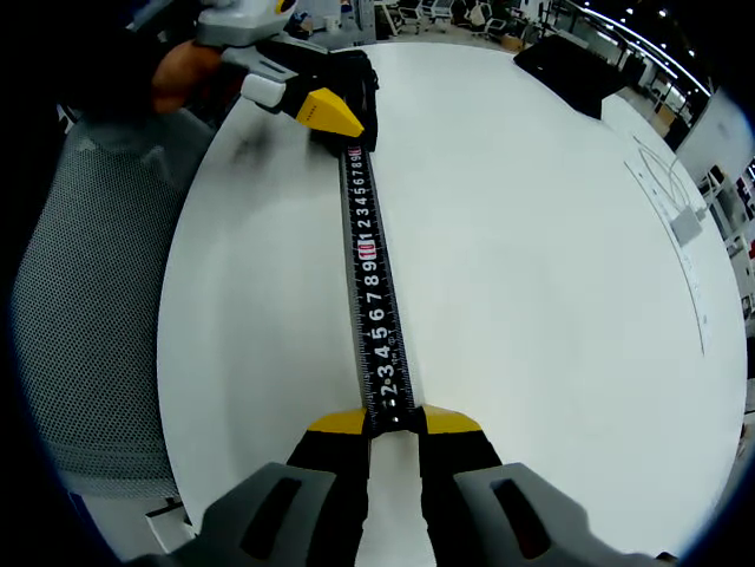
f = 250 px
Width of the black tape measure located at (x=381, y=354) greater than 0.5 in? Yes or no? yes
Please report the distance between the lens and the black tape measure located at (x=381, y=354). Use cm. 12.2 cm.
